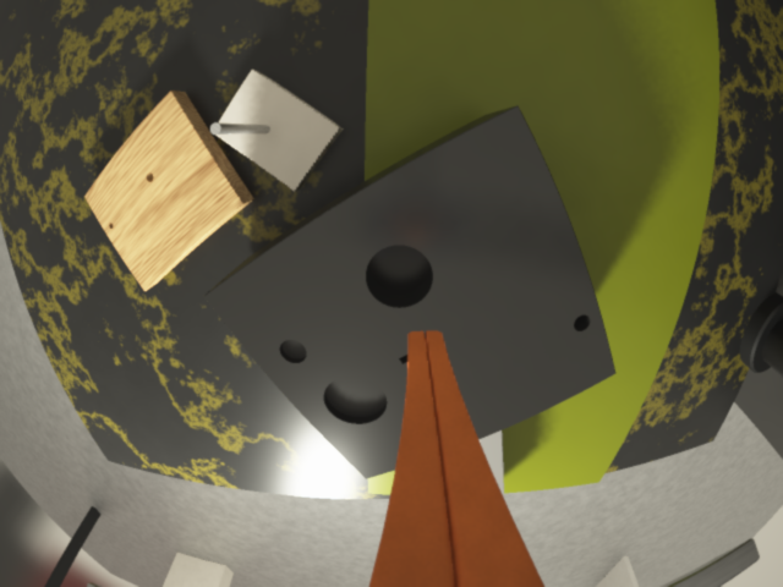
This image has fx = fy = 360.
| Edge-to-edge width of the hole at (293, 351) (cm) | 1.5 centimetres |
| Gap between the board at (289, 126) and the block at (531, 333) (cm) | 1.8 centimetres |
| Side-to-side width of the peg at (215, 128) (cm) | 0.5 centimetres |
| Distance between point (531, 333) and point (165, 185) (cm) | 24.4 centimetres |
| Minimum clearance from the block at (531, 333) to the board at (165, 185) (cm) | 3.0 centimetres |
